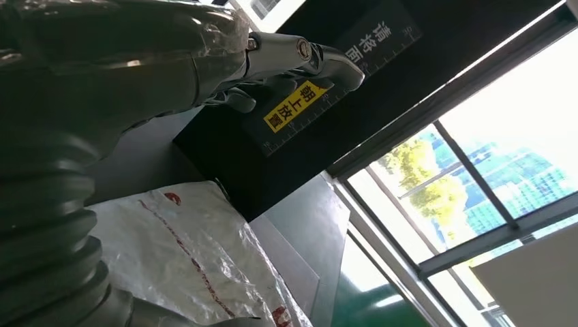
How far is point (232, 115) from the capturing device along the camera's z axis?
1.127ft
